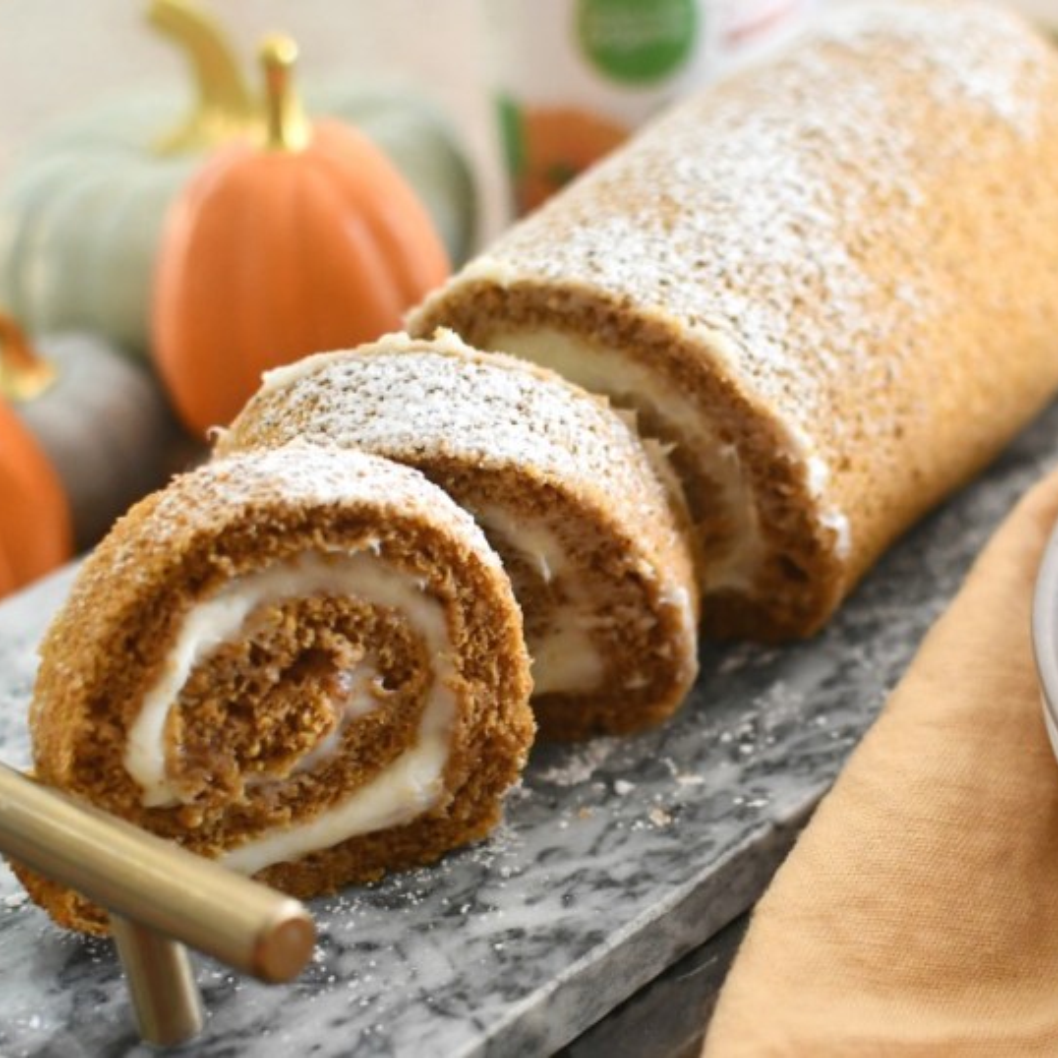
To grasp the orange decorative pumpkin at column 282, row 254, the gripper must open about 70 millimeters.
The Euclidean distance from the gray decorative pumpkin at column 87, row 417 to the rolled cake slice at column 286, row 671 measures 220 millimeters.
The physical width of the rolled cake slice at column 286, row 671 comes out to 80 millimeters.
